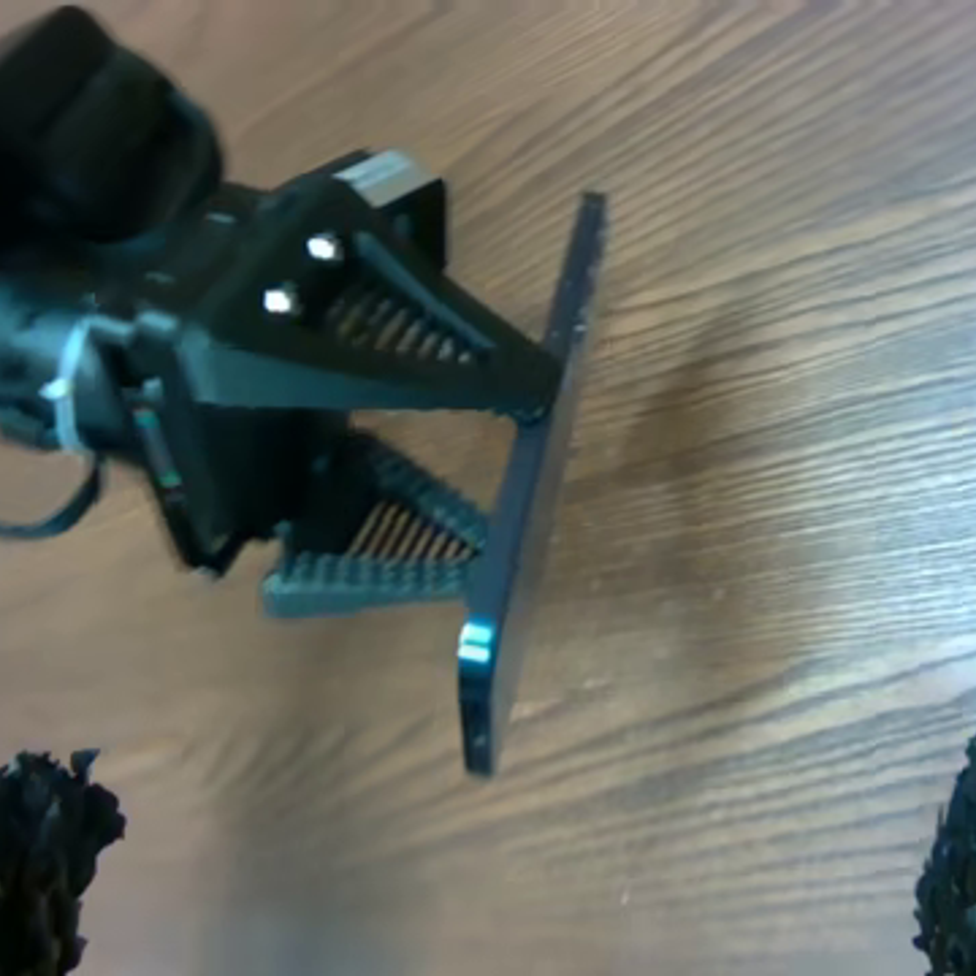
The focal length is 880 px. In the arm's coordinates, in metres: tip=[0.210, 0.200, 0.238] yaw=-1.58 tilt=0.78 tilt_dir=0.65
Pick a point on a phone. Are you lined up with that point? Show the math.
Phone: at (530, 464)
Where the gripper would land if it went straight down: (898, 687)
Error right in the picture ≈ -0.050 m
Error up in the picture ≈ 0.057 m
Picture right, in the arm's axes = (cos(yaw), sin(yaw)) = (cos(-1.58), sin(-1.58)) = (-0.009, -1.000)
Picture up, in the arm's axes = (-sin(yaw), cos(yaw)) = (1.000, -0.009)
Move = error right × picture right + error up × picture up = -0.050 × (-0.009, -1.000) + 0.057 × (1.000, -0.009) = (0.057, 0.049) m
Goal = tip + move = (0.210, 0.200) + (0.057, 0.049) = (0.267, 0.249) m
Length of the move = √(0.057² + 0.049²) = 0.075 m
Lined up (within 0.02 m)? 0.075 ≥ 0.02, so no
